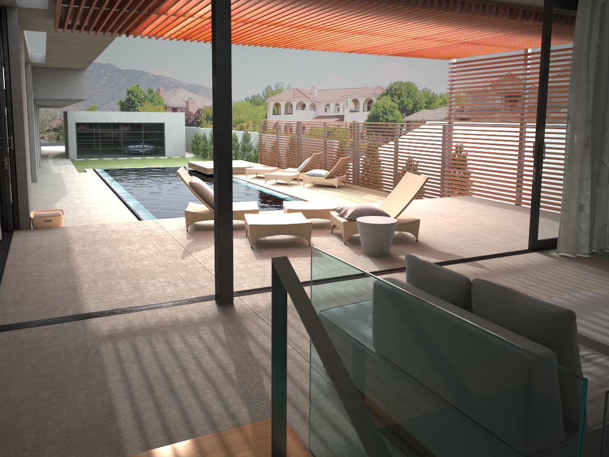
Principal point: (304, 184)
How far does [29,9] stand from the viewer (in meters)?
7.05

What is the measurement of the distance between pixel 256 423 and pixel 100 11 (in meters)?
5.24

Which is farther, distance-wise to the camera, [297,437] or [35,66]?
[35,66]

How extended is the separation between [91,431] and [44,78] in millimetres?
15331

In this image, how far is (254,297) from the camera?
4549 millimetres

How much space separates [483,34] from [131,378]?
21.9 ft

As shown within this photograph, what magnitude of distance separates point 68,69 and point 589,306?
52.1 ft

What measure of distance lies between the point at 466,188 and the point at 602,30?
17.1 ft

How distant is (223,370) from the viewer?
323cm

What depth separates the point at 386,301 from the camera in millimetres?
1836

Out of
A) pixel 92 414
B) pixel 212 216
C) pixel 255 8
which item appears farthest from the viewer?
pixel 212 216

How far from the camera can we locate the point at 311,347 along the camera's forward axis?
2.39m

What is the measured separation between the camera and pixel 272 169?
52.9ft

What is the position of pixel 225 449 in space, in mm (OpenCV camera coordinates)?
(-370, 1243, 2465)

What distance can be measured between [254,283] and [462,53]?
22.7ft

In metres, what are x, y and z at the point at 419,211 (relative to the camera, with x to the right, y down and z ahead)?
(1.95, 0.46, 8.90)

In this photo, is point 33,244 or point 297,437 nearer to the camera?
point 297,437

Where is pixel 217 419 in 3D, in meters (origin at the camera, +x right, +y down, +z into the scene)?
(-0.45, 1.21, 2.71)

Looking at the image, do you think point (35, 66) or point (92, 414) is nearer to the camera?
point (92, 414)

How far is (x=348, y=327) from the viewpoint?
208cm

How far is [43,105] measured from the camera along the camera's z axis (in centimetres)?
2822

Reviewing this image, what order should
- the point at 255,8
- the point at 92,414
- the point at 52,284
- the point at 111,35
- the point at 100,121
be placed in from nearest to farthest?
1. the point at 92,414
2. the point at 52,284
3. the point at 255,8
4. the point at 111,35
5. the point at 100,121

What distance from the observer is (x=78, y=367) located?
3255mm
